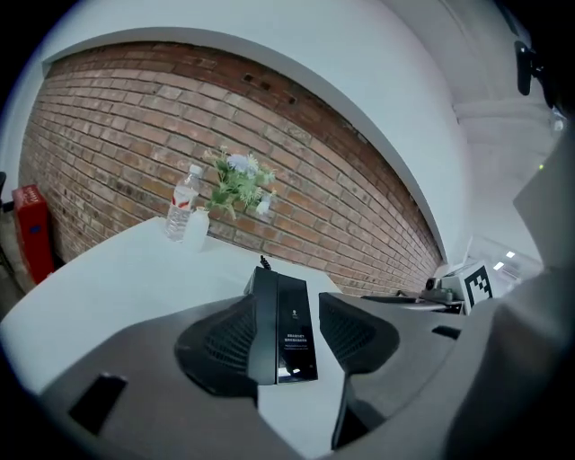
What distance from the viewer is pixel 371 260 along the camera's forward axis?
81.6 centimetres

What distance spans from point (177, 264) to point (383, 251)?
108.7 centimetres

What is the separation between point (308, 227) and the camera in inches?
23.74

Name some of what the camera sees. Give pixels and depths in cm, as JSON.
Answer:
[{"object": "telephone", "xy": [285, 328], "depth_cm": 19.2}]

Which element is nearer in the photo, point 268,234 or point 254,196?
point 254,196

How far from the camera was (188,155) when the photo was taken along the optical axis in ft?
1.27

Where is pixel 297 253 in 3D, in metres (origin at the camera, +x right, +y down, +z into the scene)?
(0.043, 0.115, 0.626)

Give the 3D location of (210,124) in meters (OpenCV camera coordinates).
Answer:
(-0.279, -0.377, 0.377)

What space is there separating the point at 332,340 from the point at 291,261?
22.26 inches

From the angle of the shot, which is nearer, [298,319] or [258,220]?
[298,319]

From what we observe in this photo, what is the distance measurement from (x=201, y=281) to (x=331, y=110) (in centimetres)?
78.2

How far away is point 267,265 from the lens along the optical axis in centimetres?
29.9

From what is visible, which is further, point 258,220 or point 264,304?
point 258,220

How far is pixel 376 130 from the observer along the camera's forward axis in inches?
16.70

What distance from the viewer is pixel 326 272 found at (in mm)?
719

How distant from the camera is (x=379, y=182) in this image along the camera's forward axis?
65.3 centimetres

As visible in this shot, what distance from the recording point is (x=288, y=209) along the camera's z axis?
1.811 feet

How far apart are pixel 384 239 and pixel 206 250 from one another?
3.236ft
